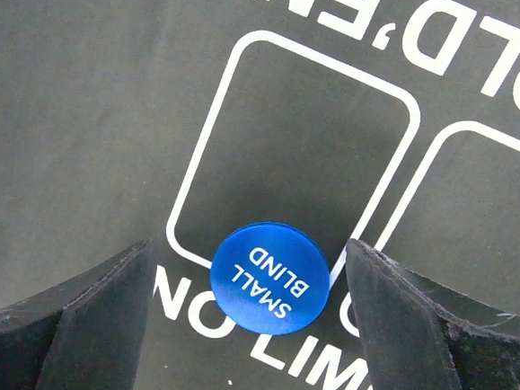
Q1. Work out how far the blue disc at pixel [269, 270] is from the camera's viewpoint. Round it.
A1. 15cm

